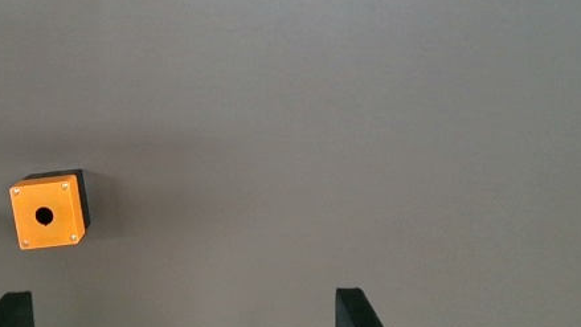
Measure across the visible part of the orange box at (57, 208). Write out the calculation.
Real size ≈ 8.6 cm
Endpoints: (13, 214), (87, 205)
Size in pixels = sqrt((87 - 13)^2 + (214 - 205)^2) = 75 px
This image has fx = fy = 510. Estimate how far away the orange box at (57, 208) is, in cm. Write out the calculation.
Distance from the camera = focal length * real size / size in pixels = 510 * 8.6 / 75 = 58.5 cm
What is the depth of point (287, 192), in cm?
66.4
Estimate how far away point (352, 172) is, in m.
0.660
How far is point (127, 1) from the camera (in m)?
0.631
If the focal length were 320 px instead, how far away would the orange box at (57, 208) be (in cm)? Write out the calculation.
Distance from the camera = focal length * real size / size in pixels = 320 * 8.6 / 75 = 36.7 cm
